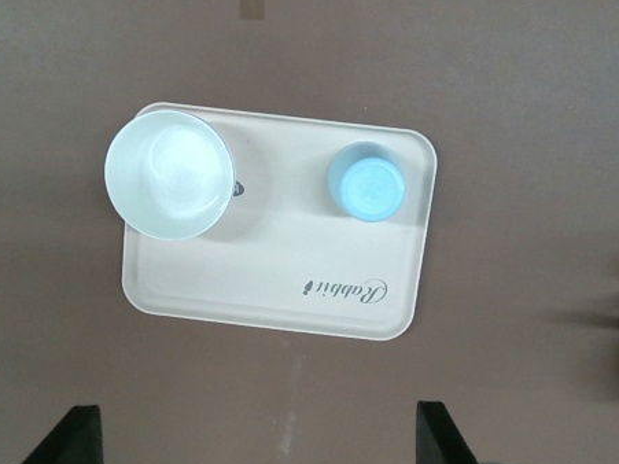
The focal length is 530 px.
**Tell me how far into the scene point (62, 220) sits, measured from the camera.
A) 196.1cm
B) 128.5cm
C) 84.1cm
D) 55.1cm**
D

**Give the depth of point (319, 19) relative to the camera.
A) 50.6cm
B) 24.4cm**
A

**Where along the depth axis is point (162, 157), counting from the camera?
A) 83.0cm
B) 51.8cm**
B

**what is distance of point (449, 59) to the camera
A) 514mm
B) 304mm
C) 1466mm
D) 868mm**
A

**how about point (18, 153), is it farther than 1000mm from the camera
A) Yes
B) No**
B

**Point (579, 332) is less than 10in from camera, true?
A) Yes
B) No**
B

